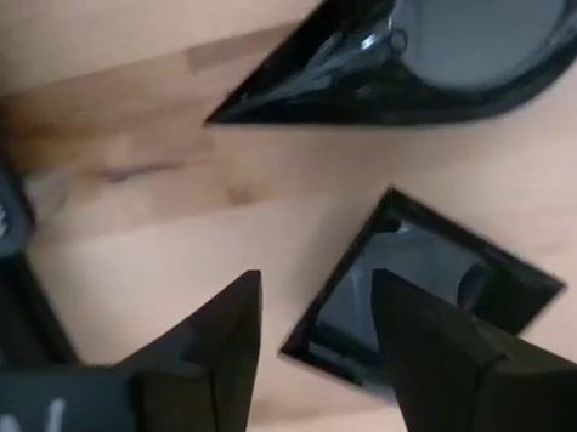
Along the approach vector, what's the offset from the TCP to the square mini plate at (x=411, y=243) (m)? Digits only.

0.011

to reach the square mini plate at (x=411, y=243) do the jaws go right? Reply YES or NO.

YES

